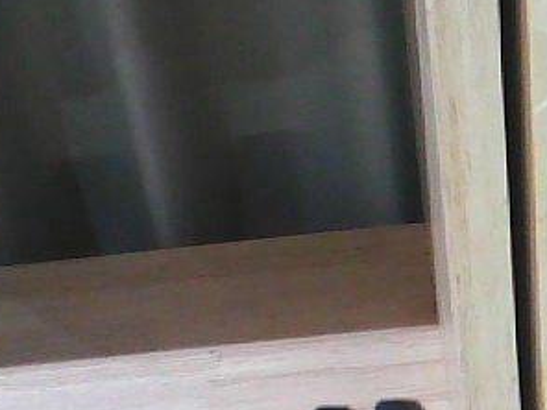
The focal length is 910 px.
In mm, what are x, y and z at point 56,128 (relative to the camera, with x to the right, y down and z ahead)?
(-147, -52, 647)

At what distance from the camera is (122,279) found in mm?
570

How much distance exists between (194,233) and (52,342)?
0.577 ft

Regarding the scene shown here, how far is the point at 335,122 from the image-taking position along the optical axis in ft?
2.088

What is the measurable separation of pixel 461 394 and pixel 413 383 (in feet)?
0.463

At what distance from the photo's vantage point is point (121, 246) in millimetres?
676

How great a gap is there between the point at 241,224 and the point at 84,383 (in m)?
0.225

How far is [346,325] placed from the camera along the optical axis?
475mm

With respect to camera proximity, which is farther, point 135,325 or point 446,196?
point 135,325

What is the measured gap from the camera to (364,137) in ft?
2.093

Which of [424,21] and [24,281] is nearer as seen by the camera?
[424,21]

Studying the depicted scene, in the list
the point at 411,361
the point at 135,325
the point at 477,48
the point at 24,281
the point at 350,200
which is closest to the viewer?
the point at 477,48

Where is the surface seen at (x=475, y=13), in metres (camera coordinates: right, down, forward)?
(0.050, -0.047, 0.225)

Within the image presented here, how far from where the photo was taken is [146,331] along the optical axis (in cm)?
50.4

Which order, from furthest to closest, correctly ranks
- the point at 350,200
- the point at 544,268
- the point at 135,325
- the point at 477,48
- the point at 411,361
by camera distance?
the point at 350,200, the point at 135,325, the point at 411,361, the point at 544,268, the point at 477,48

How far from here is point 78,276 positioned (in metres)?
0.587

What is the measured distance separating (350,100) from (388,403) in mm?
527

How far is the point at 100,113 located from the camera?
25.26 inches

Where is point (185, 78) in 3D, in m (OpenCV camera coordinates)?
(-0.059, -0.085, 0.629)

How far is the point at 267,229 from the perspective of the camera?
66.4 cm

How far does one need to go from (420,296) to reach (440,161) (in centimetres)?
25.6

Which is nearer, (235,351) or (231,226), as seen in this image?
(235,351)

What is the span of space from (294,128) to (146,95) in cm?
10.2
